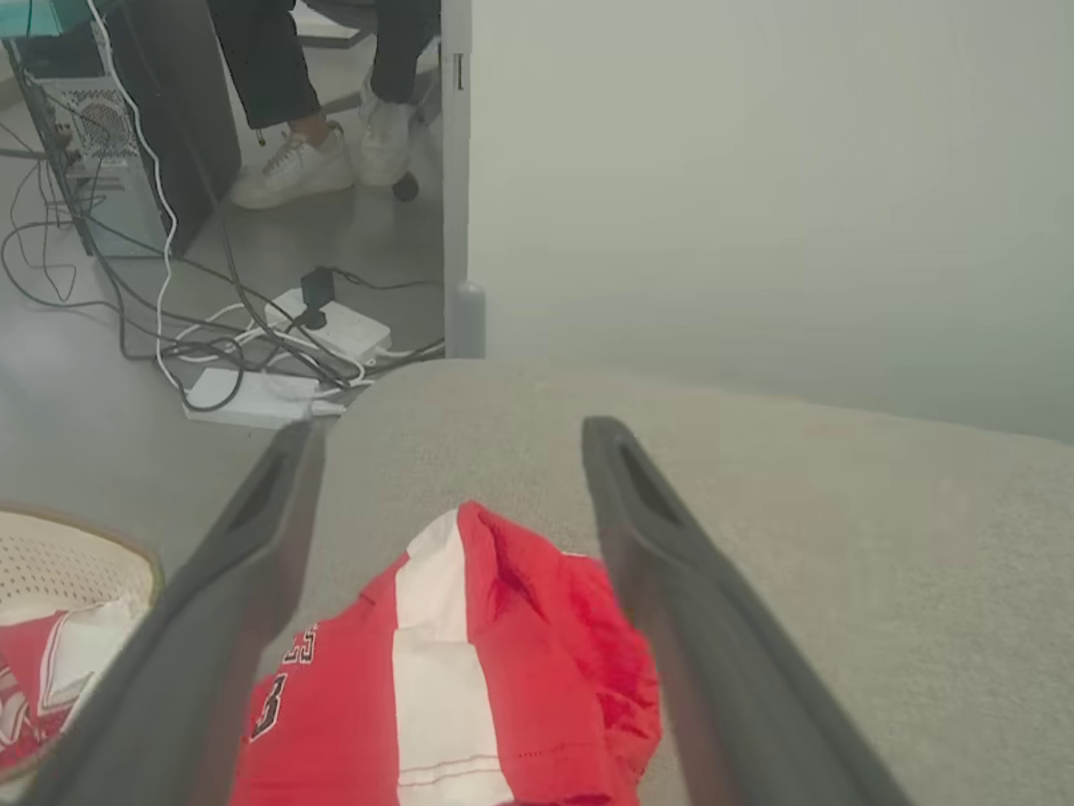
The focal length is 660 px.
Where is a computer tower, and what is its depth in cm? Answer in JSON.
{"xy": [181, 100], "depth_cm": 130.8}
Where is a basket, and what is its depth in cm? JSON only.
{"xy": [11, 553], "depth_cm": 70.0}
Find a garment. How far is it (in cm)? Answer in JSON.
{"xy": [455, 720], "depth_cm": 24.7}
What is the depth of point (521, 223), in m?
0.747
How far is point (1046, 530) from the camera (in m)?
0.364
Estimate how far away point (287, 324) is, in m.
1.123
